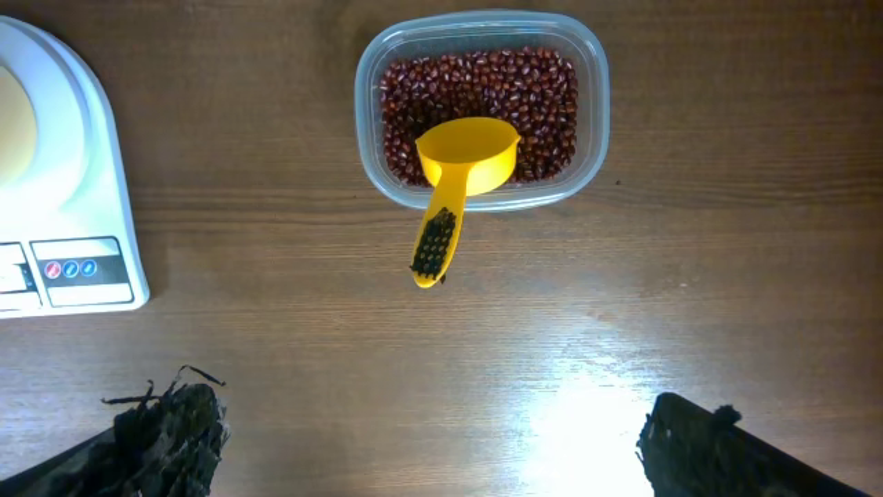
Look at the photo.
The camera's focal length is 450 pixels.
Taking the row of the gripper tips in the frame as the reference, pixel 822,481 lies below it.
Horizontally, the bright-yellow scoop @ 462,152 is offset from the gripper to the right.
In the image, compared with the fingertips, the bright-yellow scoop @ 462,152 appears higher.
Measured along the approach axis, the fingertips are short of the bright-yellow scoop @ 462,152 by 205 mm.
